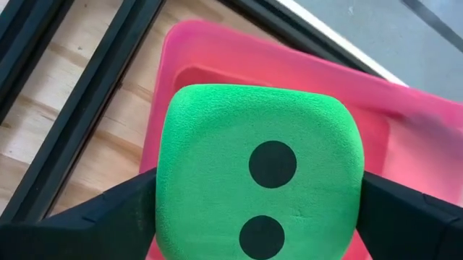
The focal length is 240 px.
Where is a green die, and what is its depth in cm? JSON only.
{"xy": [261, 166], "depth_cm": 8.3}
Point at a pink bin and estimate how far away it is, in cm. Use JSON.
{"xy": [213, 54], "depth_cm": 18.8}
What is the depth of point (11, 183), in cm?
16.7
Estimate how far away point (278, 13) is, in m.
0.204
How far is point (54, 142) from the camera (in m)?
0.159
